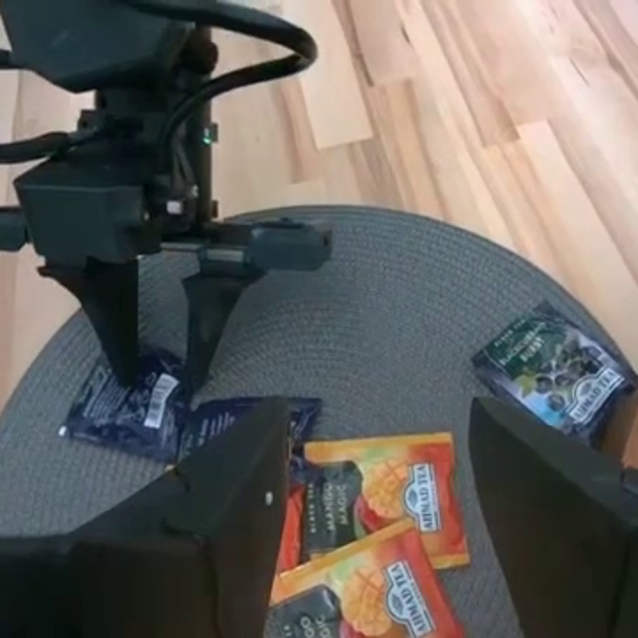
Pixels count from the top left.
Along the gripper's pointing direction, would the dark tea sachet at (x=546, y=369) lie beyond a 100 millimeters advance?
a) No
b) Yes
b)

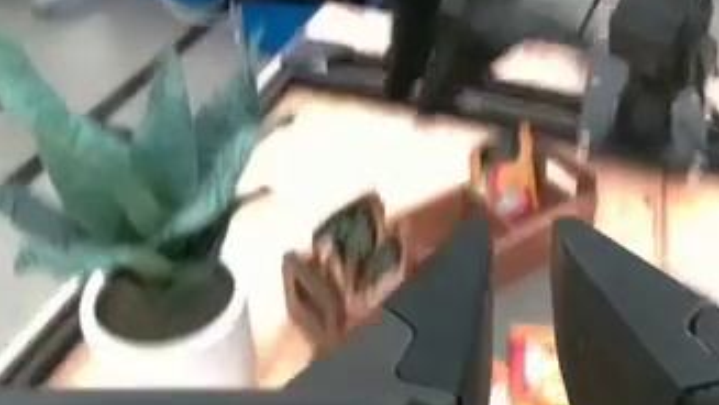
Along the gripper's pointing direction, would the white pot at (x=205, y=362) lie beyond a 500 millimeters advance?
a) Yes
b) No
b)

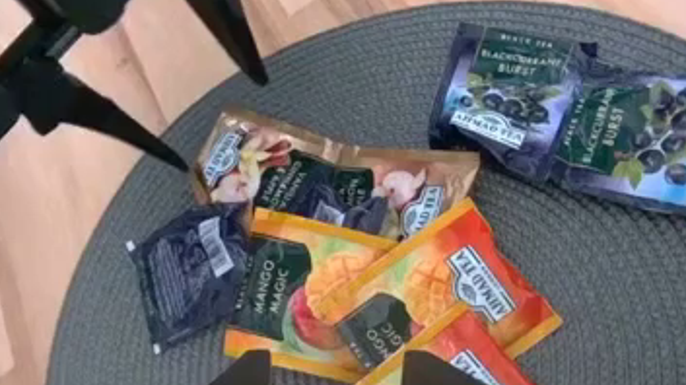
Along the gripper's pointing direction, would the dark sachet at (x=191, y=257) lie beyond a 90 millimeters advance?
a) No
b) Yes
b)

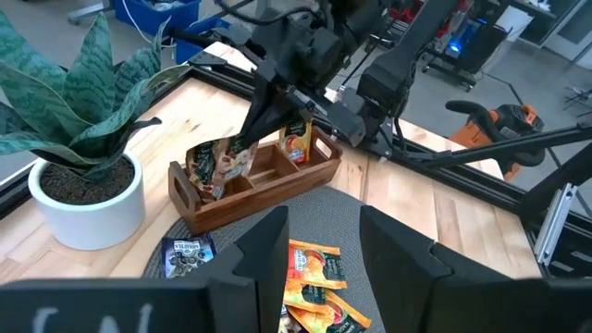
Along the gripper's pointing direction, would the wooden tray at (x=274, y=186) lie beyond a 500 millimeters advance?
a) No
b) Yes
a)

